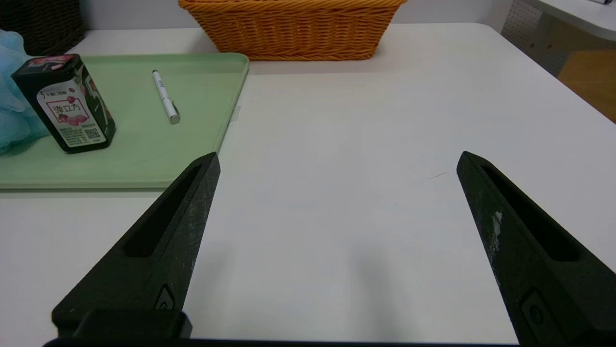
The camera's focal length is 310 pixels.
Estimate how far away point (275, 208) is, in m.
0.243
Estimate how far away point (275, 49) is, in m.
0.433
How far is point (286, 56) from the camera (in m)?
0.444
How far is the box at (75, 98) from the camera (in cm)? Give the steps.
Physical size: about 5.3 cm
Edges: (42, 120), (95, 85)
Size in the image = sqrt((95 - 42)^2 + (120 - 85)^2) = 64 px
Distance = focal length * physical size / size in the image = 310 * 5.3 / 64 = 25.7 cm
